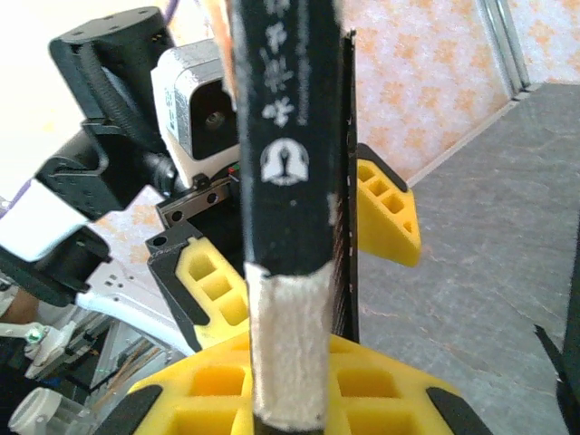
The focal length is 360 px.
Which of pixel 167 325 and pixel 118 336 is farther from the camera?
pixel 118 336

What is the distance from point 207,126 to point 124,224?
26.40 inches

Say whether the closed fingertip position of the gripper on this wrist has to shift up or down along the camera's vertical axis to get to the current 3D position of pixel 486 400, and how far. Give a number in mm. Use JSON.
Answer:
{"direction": "down", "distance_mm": 173}

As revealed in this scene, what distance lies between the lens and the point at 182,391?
6.2 centimetres

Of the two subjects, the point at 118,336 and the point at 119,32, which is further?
the point at 118,336

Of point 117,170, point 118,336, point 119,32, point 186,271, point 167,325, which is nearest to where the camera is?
point 186,271

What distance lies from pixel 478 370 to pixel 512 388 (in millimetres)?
39

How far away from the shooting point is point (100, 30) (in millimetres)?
200

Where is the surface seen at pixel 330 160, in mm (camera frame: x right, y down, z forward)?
(4, -6, 43)

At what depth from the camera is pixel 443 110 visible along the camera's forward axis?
0.800 m

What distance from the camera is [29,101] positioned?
0.626 meters

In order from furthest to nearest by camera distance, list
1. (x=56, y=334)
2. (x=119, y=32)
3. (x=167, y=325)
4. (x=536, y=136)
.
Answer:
(x=56, y=334) > (x=536, y=136) > (x=167, y=325) > (x=119, y=32)

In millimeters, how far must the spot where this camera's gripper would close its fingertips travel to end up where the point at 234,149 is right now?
111

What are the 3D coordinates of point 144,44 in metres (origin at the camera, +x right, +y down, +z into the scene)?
(-0.086, -0.098, 0.202)

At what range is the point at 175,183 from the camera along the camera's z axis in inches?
8.45

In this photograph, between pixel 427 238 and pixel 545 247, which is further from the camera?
pixel 427 238

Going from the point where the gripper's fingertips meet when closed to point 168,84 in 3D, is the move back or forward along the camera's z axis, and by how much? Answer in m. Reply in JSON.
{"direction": "forward", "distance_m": 0.039}

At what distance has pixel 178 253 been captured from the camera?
6.06 inches

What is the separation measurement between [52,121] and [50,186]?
1.441ft

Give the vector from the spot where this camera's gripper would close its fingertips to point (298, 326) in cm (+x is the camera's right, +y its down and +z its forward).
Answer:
(0.0, -2.0, -4.6)

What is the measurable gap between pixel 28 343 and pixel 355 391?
4.870 feet

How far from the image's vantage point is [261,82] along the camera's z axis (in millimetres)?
40

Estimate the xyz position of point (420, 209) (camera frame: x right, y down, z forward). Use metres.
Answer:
(0.243, -0.009, 0.681)

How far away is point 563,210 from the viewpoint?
0.500 m

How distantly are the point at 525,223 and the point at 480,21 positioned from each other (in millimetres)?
472

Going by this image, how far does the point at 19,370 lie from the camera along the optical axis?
4.117 feet
